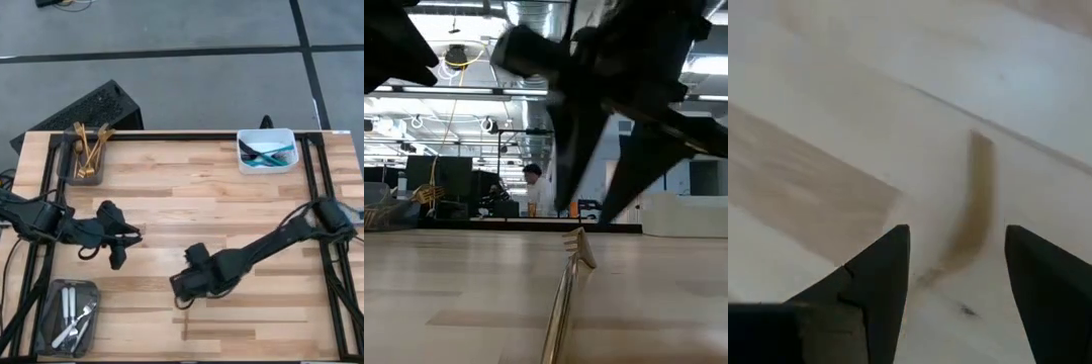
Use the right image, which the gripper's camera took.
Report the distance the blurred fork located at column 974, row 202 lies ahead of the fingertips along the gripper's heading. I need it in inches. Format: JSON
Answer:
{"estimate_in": 1.3}
